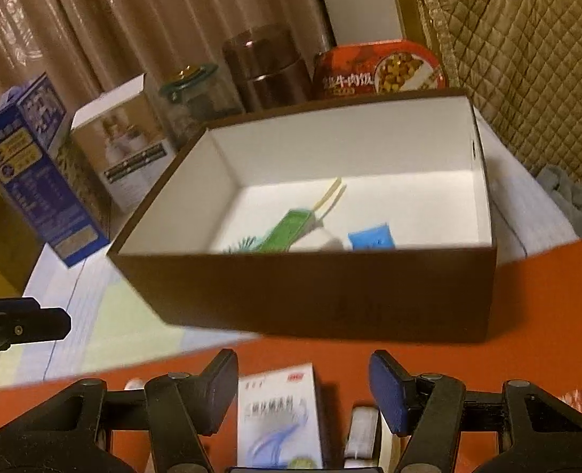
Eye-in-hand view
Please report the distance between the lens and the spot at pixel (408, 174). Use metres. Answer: approx. 0.492m
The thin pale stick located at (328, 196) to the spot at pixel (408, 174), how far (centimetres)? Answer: approx. 10.8cm
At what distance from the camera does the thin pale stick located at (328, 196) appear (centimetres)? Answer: approx. 50.9cm
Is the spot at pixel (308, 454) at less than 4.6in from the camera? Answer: nope
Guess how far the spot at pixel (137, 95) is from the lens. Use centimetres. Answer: approx. 54.5cm
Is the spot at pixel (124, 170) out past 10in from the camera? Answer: yep
